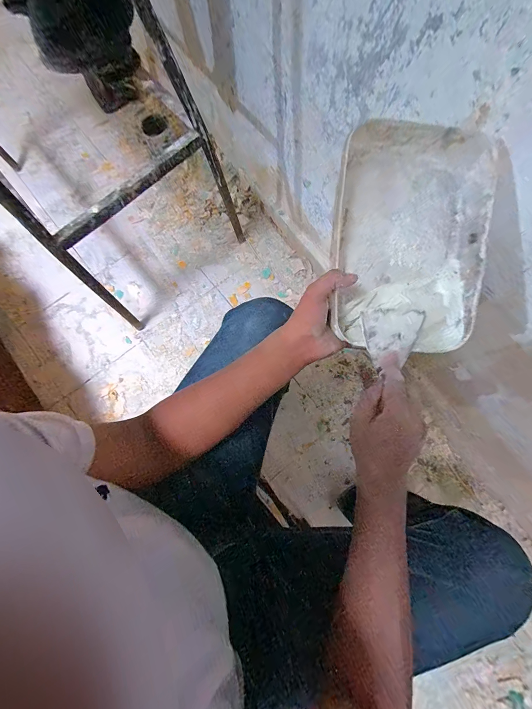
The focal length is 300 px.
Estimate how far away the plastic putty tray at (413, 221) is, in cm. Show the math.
Opposite edges: (416, 123), (416, 352)
Real size ≈ 29.9 cm
Apparent size = 352 - 123 = 229 px
Depth = focal length * real size / apparent size = 300 * 29.9 / 229 = 39.2 cm
